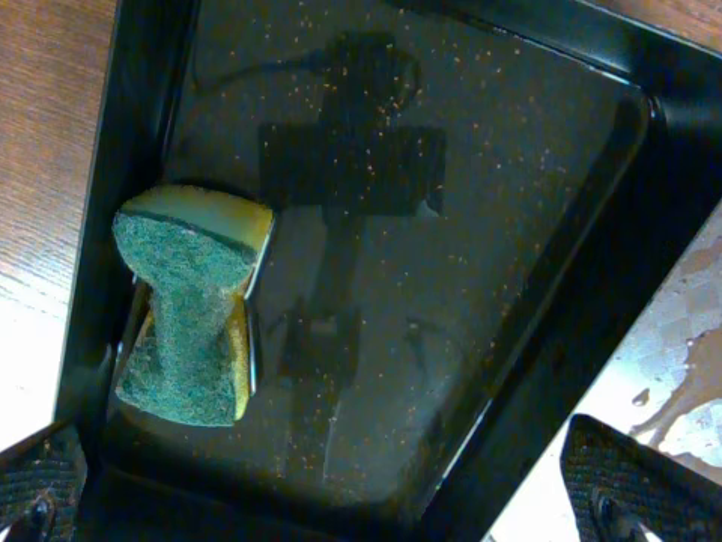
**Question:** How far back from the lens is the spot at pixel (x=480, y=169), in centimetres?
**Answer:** 19.3

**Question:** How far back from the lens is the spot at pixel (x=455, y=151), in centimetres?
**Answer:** 19.1

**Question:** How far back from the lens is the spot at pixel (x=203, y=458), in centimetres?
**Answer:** 24.7

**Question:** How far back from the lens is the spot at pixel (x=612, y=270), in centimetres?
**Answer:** 18.6

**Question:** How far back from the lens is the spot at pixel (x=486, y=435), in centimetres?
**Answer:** 23.1

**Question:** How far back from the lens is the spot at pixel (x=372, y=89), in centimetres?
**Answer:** 18.2

